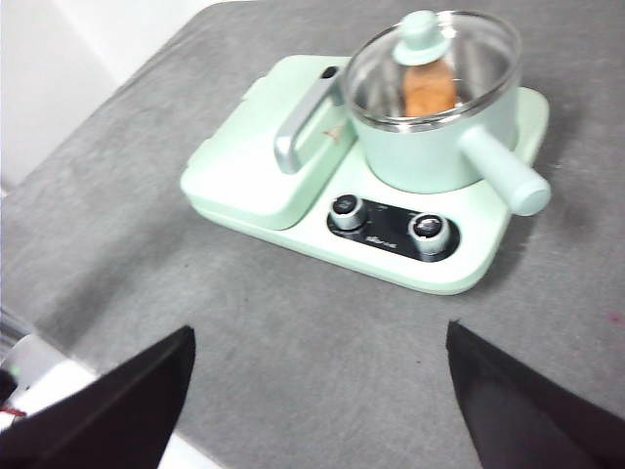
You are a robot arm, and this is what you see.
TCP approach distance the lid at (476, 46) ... 33.5 centimetres
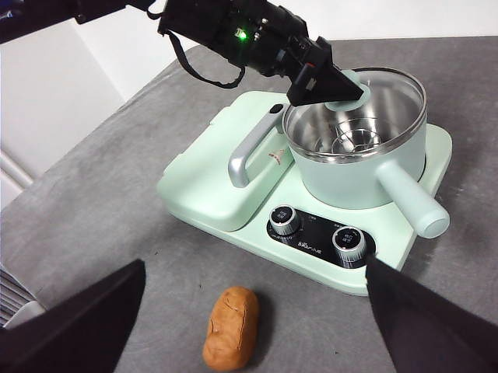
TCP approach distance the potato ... 19.2 centimetres
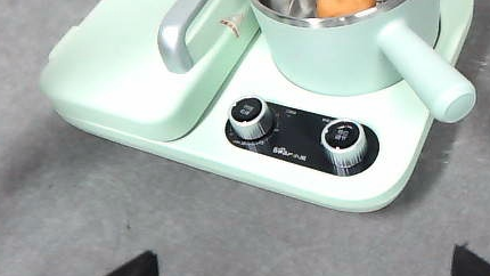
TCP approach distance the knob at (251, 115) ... 28.7 centimetres
